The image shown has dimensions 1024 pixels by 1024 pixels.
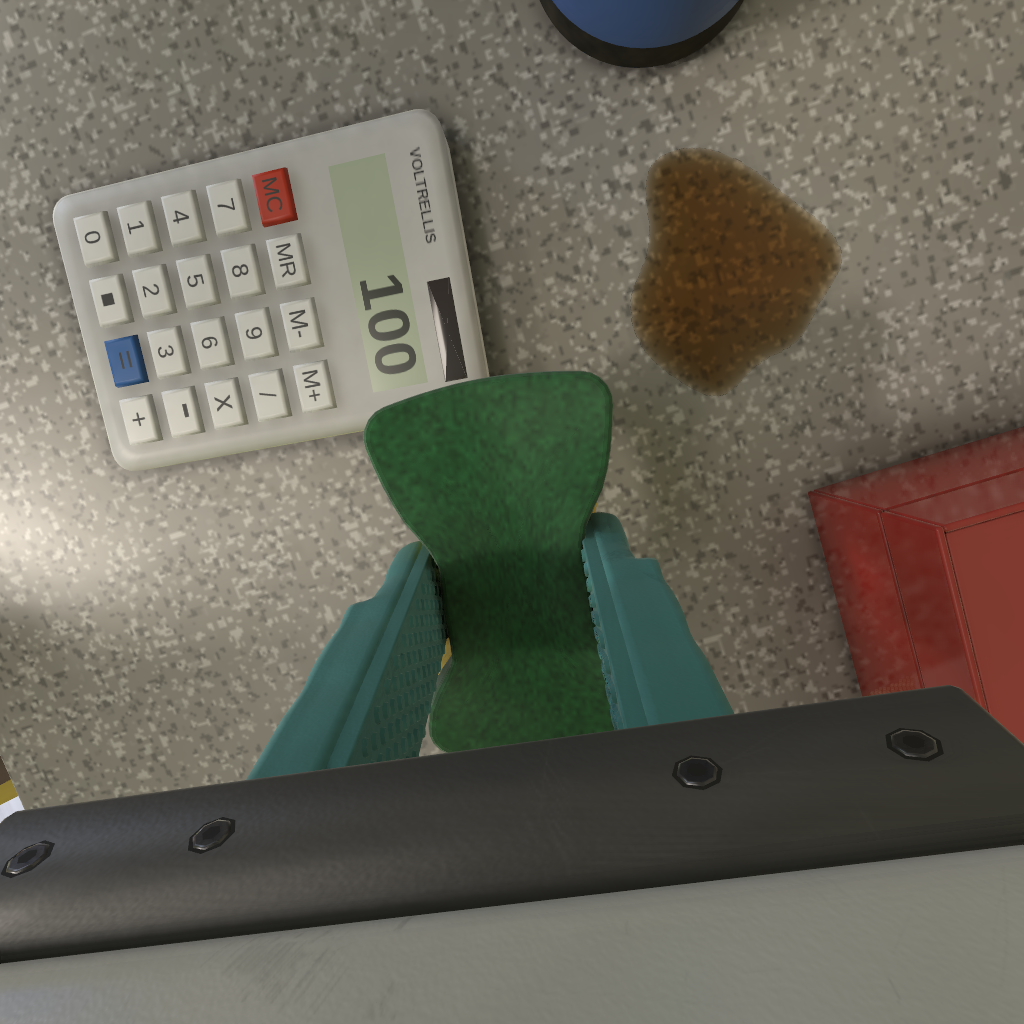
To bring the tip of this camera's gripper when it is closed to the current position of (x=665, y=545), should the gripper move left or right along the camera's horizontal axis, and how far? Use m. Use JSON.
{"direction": "right", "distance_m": 0.058}

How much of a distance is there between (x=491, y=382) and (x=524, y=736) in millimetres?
93

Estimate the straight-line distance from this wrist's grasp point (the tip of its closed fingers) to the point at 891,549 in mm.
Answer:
110

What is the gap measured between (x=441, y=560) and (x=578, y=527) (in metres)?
0.035

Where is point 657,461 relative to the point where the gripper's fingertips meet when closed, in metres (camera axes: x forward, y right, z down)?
(0.060, 0.054, -0.035)

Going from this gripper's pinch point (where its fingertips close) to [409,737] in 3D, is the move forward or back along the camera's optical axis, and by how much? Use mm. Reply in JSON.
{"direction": "back", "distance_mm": 60}

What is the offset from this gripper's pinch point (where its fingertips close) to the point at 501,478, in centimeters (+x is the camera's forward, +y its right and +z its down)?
(-2.2, -0.3, -2.4)

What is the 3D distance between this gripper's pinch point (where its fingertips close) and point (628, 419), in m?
0.088

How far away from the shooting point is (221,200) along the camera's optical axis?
0.732ft

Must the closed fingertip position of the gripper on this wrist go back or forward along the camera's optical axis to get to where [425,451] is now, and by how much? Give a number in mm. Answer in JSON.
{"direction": "back", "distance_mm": 23}

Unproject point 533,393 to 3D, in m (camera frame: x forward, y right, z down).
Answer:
(0.159, 0.005, -0.029)

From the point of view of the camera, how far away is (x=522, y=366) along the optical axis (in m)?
0.243

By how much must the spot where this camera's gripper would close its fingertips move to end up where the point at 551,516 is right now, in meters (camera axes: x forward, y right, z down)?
(-0.023, 0.009, -0.014)

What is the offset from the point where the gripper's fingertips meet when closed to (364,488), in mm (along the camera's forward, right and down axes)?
(68, -58, -25)

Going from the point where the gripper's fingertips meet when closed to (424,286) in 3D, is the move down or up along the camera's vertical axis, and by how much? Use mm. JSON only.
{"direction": "up", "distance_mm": 92}

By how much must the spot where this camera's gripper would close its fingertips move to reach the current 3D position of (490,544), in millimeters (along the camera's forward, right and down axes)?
(-19, -6, -7)

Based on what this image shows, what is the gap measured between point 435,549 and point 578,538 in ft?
0.118

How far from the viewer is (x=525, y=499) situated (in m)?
0.164

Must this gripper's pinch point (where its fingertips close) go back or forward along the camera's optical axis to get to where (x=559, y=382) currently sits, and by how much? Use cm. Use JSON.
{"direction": "back", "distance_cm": 2.7}

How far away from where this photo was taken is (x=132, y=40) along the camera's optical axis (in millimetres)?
235
